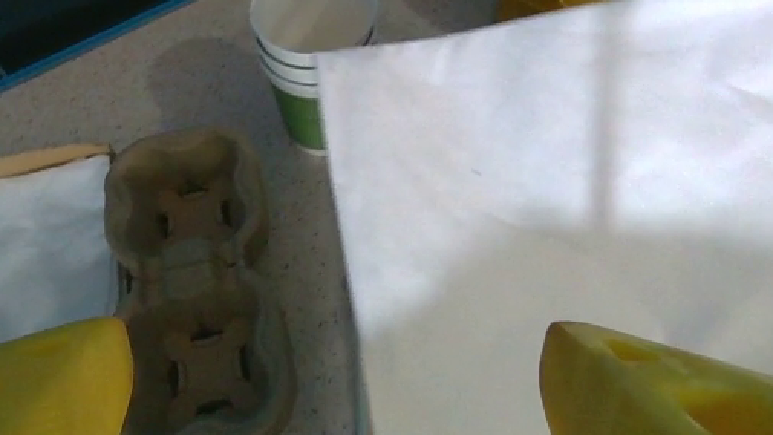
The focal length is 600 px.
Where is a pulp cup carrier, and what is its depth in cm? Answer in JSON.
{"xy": [195, 304], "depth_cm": 36.9}
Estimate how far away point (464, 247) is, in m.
0.174
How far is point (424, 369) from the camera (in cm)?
16.4
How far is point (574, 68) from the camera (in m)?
0.173
